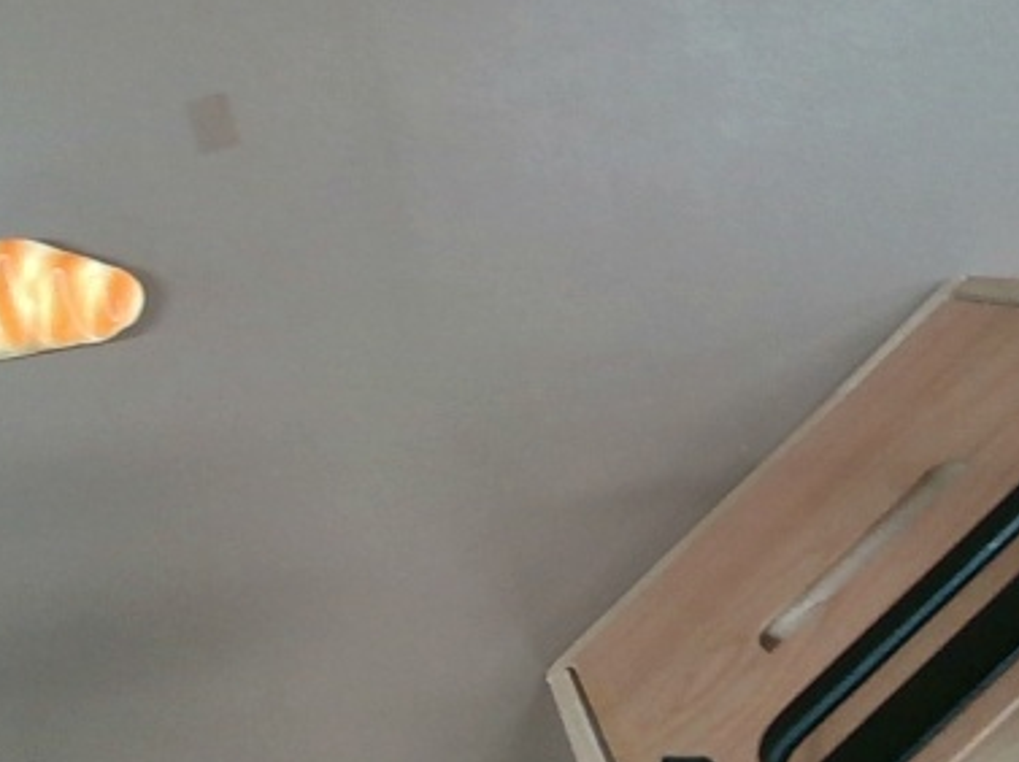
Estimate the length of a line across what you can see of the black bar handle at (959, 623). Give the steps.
Actual size ~ 3.9 cm
Edges: (919, 580), (1002, 669)
Size in pixels = sqrt((1002 - 919)**2 + (669 - 580)**2) = 122 px
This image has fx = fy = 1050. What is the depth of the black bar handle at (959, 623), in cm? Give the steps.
Distance = focal length * actual size / size in pixels = 1050 * 3.9 / 122 = 33.6 cm
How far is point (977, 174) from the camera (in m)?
0.593
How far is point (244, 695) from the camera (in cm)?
62.2
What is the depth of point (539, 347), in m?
0.598
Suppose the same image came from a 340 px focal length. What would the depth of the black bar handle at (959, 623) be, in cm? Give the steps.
Distance = focal length * actual size / size in pixels = 340 * 3.9 / 122 = 10.9 cm
